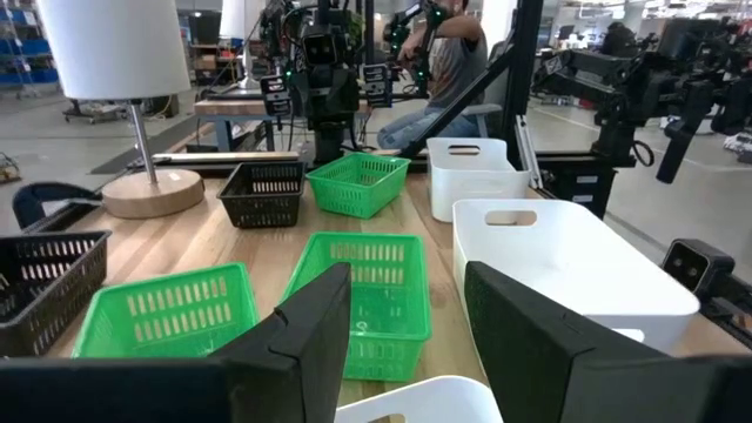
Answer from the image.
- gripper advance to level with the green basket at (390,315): 8.4 in.
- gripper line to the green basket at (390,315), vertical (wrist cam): 6.3 in down.
